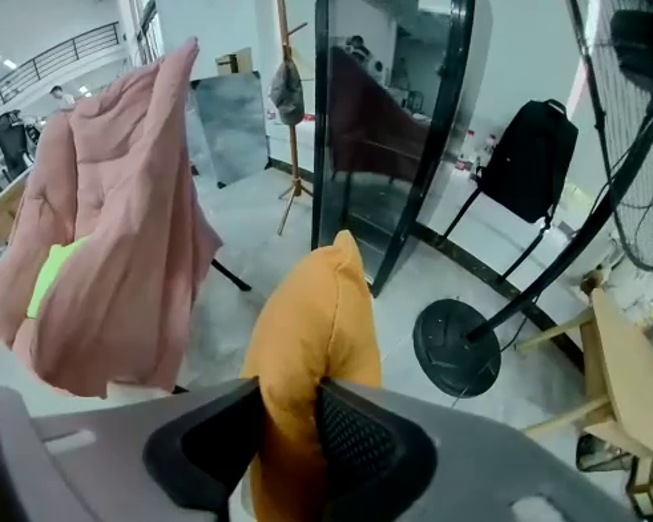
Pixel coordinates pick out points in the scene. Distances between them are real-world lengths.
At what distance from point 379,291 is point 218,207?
3.631 ft

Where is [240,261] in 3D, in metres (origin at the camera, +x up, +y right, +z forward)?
(0.005, -0.417, 0.908)

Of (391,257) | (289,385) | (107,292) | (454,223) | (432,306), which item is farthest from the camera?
(454,223)

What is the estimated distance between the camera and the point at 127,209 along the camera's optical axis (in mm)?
203

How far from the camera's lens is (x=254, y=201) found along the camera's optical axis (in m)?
1.252

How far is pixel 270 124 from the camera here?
1.368 metres

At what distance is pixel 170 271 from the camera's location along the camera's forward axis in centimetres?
32.0

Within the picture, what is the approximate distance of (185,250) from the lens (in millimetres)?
359

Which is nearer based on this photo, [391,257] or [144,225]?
[144,225]

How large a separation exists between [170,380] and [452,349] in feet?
2.949

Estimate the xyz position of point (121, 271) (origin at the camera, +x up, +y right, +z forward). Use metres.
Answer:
(-0.008, -0.287, 0.195)

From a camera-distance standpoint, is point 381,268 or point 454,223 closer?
point 381,268

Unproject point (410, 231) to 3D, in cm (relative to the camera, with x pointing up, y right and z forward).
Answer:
(8.9, 25.1, 59.3)

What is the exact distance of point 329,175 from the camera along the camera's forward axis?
676 millimetres

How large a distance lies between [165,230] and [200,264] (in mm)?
187

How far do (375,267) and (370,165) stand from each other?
0.370 metres

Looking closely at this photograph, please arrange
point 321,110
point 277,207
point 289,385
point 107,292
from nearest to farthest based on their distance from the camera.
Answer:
point 289,385 < point 107,292 < point 321,110 < point 277,207

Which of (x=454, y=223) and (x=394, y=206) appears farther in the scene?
(x=454, y=223)

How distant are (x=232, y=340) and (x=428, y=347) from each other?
29.12 inches

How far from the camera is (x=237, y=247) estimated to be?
96.3 centimetres

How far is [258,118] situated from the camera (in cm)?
131.7

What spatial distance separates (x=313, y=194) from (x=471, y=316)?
2.699 ft

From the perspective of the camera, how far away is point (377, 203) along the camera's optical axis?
621mm
